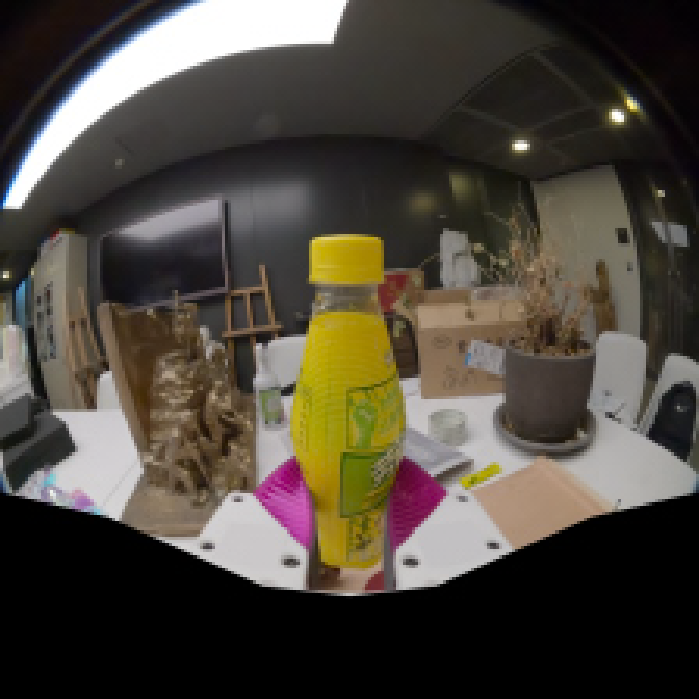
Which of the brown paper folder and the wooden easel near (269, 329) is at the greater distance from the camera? The wooden easel.
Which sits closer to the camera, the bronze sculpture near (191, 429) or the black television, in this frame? The bronze sculpture.
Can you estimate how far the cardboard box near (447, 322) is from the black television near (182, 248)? Approx. 227.3 centimetres.
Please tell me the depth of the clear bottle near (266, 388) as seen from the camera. Approx. 66.5 centimetres.
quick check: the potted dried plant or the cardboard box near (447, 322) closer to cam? The potted dried plant.
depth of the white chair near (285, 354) Approx. 166.8 centimetres.
